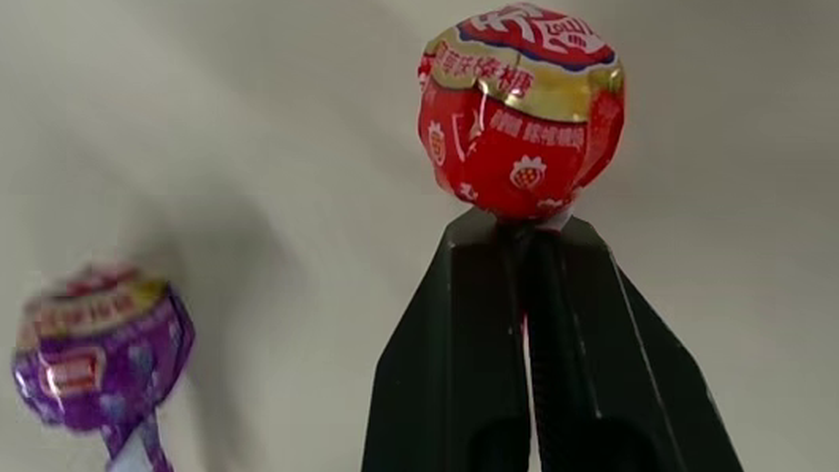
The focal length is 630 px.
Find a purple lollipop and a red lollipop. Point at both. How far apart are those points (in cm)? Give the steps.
Purple lollipop: at (100, 346), depth ≈ 12.0 cm
Red lollipop: at (523, 113), depth ≈ 7.6 cm
Difference in the image plane ≈ 8.9 cm
Depth difference = 12.0 − 7.6 = 4.4 cm
Total distance = √(difference in the image plane² + depth difference²) = √(8.9² + 4.4²) = 9.9 cm
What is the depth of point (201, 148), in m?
0.124
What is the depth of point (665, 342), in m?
0.068
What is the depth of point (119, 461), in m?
0.124
